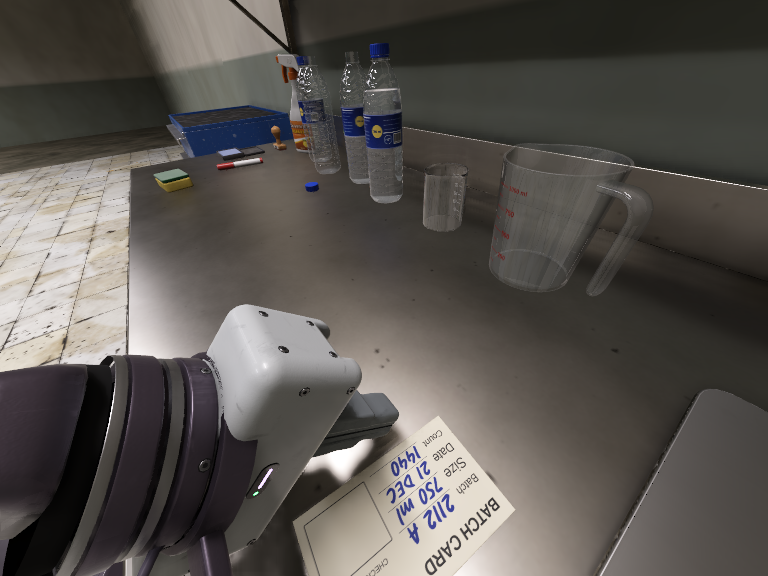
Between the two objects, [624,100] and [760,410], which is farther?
[624,100]

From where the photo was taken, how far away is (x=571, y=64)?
0.421 metres

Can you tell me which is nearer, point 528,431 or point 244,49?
point 528,431

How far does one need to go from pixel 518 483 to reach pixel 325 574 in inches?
5.37

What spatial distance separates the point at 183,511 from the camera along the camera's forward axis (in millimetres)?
84

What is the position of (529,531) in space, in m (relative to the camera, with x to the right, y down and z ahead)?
(0.092, 0.153, 0.174)

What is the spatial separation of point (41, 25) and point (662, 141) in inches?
474.15

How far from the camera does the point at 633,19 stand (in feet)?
1.160

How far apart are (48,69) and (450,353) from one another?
11.996 metres

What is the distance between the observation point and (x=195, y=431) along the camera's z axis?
3.47 inches

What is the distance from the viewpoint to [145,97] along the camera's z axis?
26.340 ft

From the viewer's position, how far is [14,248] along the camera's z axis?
2.530 m

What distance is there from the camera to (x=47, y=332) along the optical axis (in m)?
1.643

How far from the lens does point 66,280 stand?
2.068 m

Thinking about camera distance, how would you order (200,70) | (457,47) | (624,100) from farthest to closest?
(200,70)
(457,47)
(624,100)

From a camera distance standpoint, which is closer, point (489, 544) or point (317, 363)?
point (317, 363)

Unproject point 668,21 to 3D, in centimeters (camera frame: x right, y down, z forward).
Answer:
(34.3, -32.1, 33.2)

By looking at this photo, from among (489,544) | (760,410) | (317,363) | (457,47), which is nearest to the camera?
(317,363)

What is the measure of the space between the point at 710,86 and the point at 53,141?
12.037 m

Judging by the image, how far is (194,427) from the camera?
8.8cm

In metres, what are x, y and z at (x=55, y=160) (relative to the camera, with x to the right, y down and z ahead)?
(-6.454, -2.505, 5.418)

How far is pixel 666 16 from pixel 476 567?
594 mm

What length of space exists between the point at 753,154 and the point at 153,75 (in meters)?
11.925
